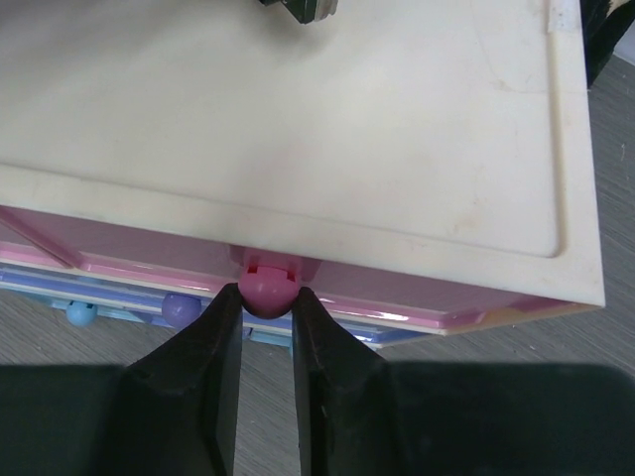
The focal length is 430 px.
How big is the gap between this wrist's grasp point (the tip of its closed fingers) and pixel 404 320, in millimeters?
58

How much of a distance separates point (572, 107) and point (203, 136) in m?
0.100

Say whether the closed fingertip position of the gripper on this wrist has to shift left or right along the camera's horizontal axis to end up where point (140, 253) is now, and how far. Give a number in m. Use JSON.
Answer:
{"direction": "left", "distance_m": 0.037}

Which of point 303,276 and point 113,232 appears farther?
point 303,276

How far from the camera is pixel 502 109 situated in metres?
0.123

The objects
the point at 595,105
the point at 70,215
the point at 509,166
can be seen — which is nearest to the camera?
the point at 70,215

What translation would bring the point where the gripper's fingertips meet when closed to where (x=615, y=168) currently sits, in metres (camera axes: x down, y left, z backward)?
(-0.085, -0.294, -0.279)

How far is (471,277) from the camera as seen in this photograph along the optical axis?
0.349ft

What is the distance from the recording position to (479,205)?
0.113 metres

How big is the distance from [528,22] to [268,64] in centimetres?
8.0

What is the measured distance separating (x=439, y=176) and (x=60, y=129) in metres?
0.096

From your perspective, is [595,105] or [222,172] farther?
[595,105]

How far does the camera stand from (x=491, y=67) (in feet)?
0.417

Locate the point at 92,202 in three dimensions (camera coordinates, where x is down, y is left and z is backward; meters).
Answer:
(-0.008, 0.052, -0.095)

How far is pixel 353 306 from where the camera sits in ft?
0.535

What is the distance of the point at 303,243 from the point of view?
0.102 m

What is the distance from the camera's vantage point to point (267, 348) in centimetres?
8.9

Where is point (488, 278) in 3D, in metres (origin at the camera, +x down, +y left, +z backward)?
(0.010, -0.041, -0.107)

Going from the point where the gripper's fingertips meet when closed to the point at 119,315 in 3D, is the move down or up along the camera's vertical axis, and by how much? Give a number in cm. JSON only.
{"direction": "down", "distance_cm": 3.5}

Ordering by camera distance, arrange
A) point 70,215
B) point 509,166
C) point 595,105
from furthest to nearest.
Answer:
1. point 595,105
2. point 509,166
3. point 70,215

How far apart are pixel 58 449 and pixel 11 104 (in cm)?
10.2

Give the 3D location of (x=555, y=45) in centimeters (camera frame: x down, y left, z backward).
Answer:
(-5.6, -6.8, -13.1)

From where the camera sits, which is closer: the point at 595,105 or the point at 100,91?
the point at 100,91

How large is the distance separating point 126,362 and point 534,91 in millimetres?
292

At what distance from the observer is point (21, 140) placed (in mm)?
97

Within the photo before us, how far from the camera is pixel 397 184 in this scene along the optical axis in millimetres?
112

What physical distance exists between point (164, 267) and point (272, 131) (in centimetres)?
6.7
